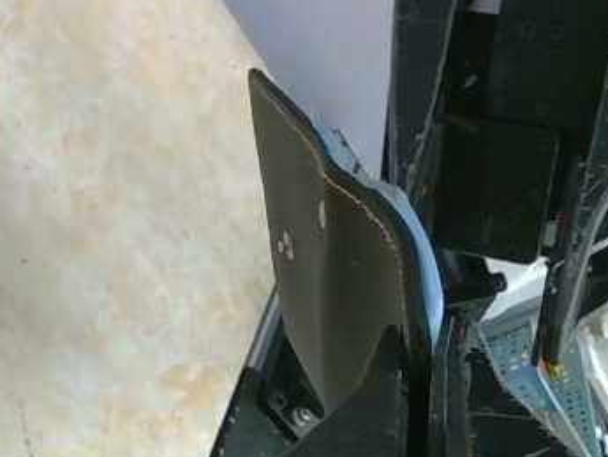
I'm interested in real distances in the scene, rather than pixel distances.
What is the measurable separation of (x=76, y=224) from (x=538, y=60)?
0.281 m

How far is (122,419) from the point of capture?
0.403 meters

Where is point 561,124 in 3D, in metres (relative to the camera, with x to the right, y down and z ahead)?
(0.084, -0.034, 0.239)

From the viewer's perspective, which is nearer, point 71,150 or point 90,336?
point 90,336

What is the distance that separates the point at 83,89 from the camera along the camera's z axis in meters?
0.489

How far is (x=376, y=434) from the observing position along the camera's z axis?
9.3cm

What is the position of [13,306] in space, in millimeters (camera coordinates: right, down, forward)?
(-130, 36, 375)

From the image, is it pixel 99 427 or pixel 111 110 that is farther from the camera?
pixel 111 110

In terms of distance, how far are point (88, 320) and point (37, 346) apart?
0.038 m

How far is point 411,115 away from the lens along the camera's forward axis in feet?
0.784

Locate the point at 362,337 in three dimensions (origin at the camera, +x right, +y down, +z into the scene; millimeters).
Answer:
(13, 24, 164)

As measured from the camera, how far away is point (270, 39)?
794mm

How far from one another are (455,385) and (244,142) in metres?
0.549

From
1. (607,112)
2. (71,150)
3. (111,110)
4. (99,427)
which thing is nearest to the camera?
(607,112)

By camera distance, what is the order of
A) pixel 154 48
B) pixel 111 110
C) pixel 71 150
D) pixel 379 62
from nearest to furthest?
pixel 71 150, pixel 111 110, pixel 154 48, pixel 379 62

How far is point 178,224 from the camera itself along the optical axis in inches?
20.38

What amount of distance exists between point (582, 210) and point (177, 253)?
0.333 m

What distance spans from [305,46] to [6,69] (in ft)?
1.312

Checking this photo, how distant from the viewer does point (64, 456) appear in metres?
0.363

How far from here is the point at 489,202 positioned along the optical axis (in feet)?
0.838

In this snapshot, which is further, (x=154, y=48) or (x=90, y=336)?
(x=154, y=48)

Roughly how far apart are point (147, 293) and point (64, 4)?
19.4 centimetres

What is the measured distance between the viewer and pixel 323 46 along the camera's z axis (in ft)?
2.586
